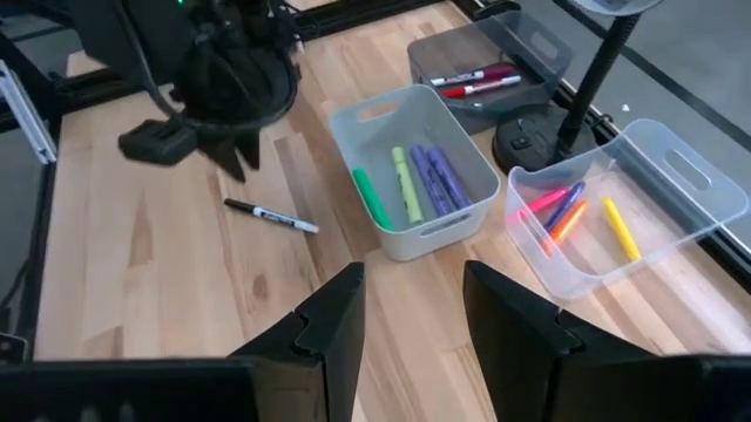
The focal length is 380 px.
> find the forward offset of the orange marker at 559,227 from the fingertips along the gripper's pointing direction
About 12.1in.
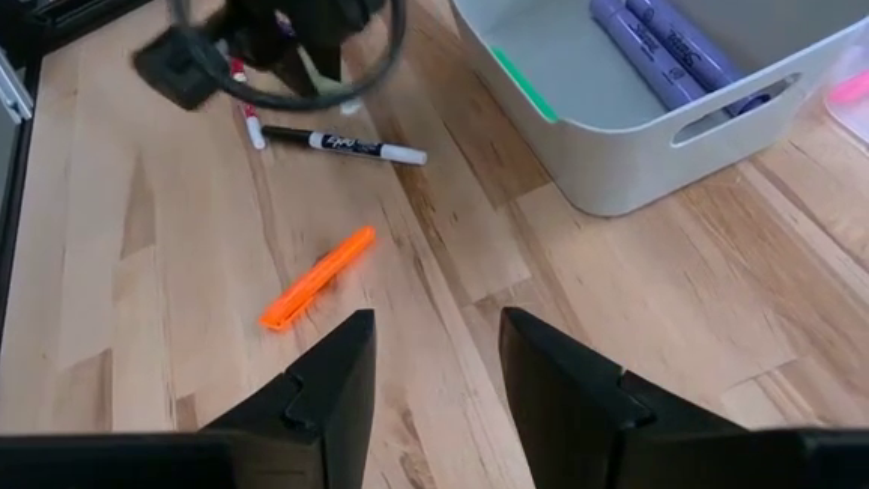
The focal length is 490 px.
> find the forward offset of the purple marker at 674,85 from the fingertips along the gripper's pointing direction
About 7.6in.
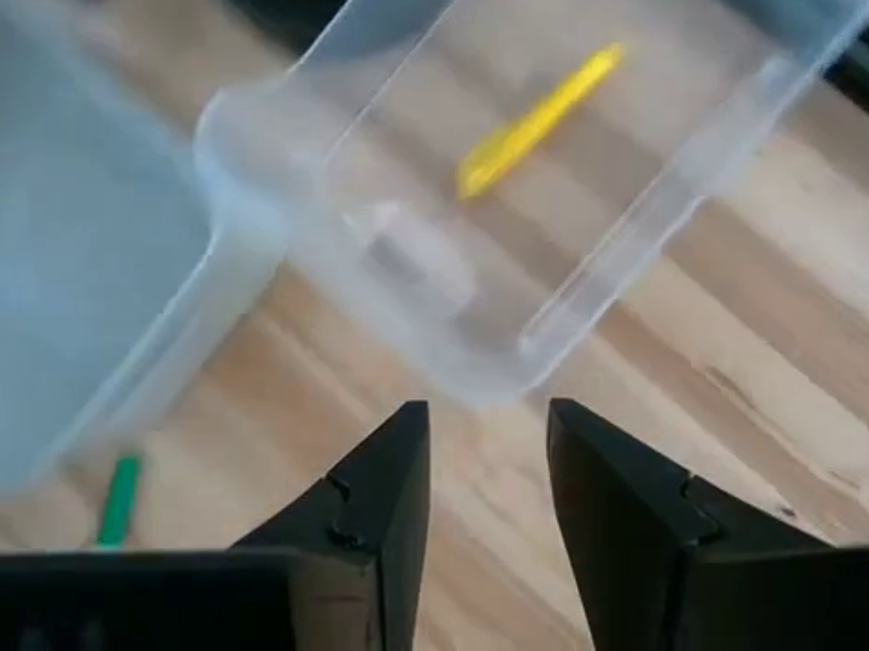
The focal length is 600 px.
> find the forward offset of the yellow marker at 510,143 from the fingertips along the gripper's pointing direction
About 6.7in.
